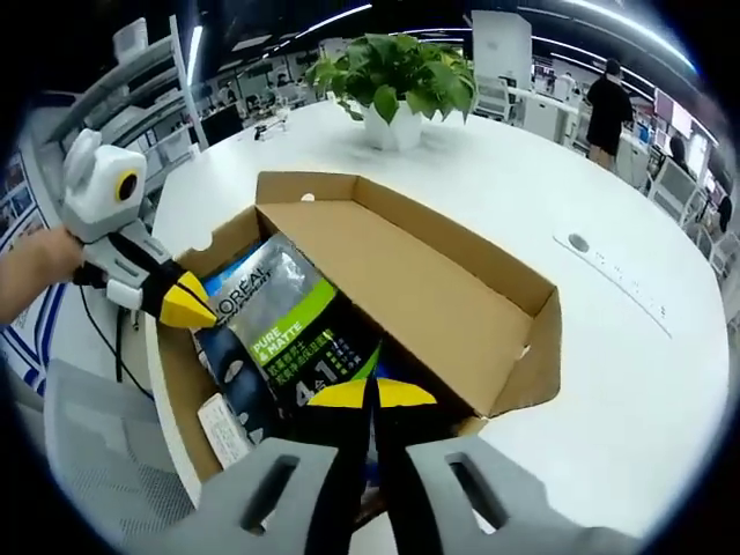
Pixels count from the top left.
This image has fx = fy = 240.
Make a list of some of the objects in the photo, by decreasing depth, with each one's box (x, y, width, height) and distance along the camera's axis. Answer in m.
office chair: [474, 76, 38, 47]; 2.133 m
black monitor: [201, 105, 42, 41]; 1.807 m
green potted plant: [306, 35, 170, 115]; 0.366 m
cardboard box: [158, 172, 403, 308]; 0.167 m
small white box: [198, 393, 52, 76]; 0.115 m

